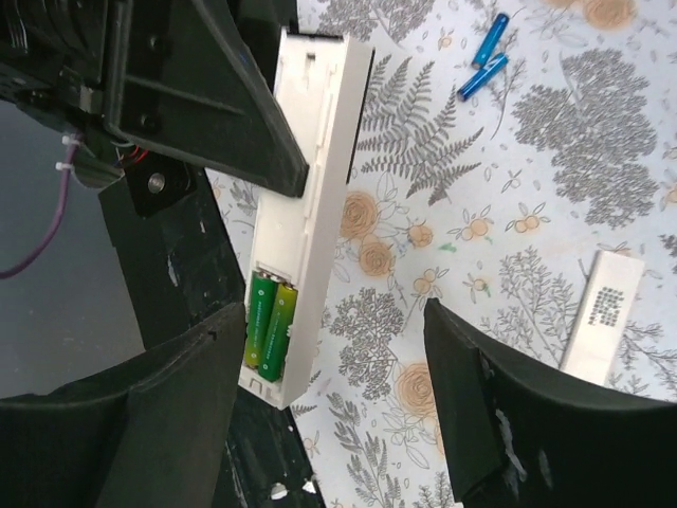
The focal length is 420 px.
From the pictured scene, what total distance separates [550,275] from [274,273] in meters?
0.214

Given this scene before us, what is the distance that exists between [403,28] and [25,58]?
27.2cm

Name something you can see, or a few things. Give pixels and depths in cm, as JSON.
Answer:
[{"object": "remote control", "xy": [314, 138], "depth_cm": 14.6}, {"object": "white strip", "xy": [601, 318], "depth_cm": 27.4}]

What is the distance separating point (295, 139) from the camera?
5.93 inches

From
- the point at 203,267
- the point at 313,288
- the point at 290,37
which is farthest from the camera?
the point at 203,267

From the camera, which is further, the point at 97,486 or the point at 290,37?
the point at 290,37

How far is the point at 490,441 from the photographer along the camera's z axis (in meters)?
0.085

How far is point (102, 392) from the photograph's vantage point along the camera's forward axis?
7.0 cm

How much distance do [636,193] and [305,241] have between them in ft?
0.825

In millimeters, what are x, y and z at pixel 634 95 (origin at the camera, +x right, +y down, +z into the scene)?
(207, -114, 288)

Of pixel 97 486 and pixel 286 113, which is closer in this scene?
pixel 97 486

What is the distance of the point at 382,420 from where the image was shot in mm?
316

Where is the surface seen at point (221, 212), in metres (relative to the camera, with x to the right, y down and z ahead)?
(-0.108, -0.043, 0.383)

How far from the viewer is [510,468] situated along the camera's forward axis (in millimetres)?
75

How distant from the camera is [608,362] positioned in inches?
10.74

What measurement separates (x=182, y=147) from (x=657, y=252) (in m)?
0.297

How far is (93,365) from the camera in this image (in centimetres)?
41.2

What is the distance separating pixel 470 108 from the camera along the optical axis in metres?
0.324
